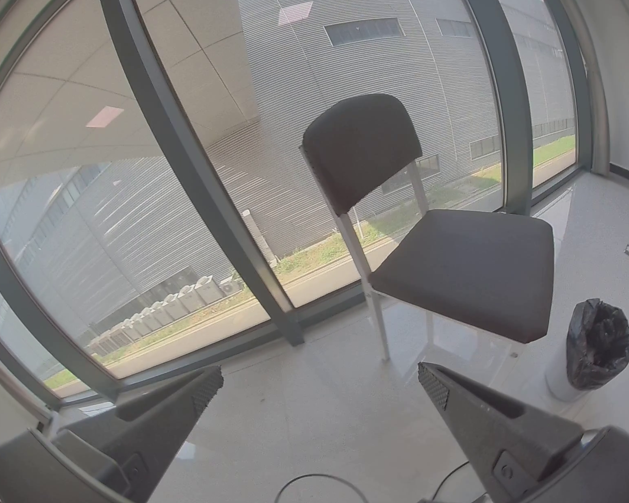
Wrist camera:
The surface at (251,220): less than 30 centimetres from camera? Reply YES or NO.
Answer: NO
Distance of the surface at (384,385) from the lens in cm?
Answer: 61.5 centimetres
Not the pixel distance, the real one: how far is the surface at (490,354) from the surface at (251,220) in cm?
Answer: 100.3 centimetres
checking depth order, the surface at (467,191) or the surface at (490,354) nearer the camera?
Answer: the surface at (490,354)
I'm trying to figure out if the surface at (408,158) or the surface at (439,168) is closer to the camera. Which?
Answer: the surface at (408,158)
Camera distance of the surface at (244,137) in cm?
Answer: 67.1 centimetres
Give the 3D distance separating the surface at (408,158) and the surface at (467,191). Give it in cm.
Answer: 73.6 centimetres
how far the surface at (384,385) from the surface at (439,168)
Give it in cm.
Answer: 96.2 centimetres
